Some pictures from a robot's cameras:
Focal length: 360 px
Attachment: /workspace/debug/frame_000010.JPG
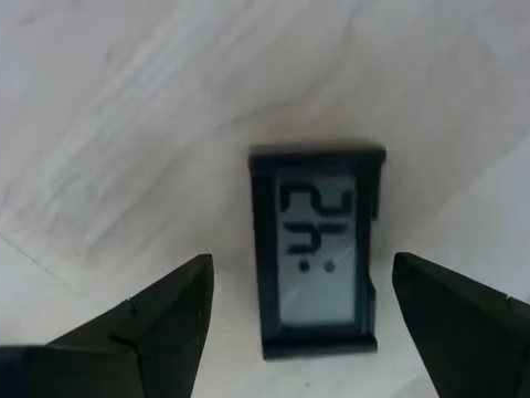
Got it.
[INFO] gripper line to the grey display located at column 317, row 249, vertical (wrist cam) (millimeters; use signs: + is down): -9
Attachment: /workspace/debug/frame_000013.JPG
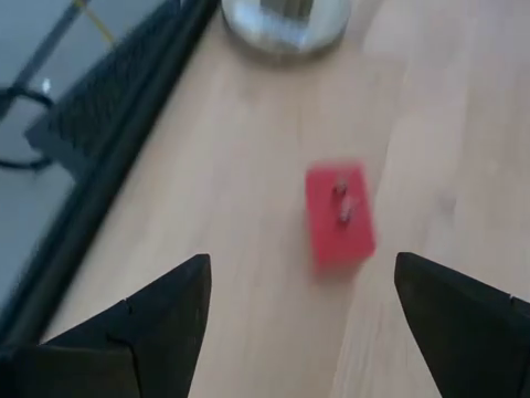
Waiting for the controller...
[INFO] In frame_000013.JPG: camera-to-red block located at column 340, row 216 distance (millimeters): 159
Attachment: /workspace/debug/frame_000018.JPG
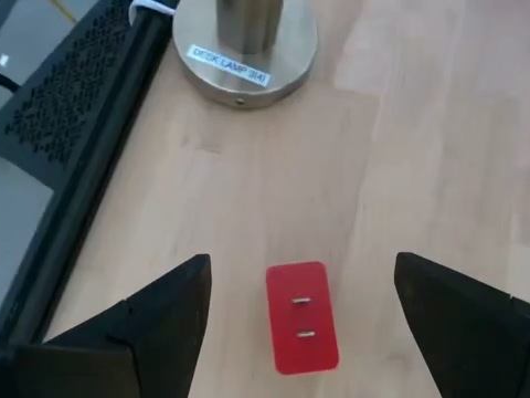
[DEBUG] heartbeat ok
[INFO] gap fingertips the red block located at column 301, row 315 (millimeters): 51
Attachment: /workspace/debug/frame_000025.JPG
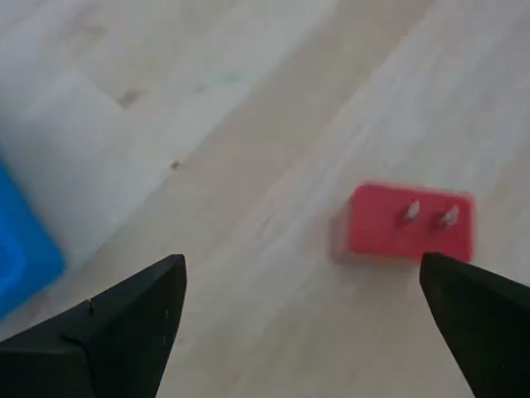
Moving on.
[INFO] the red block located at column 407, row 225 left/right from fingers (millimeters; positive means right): +40
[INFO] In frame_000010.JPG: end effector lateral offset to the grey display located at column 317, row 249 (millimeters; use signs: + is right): +4
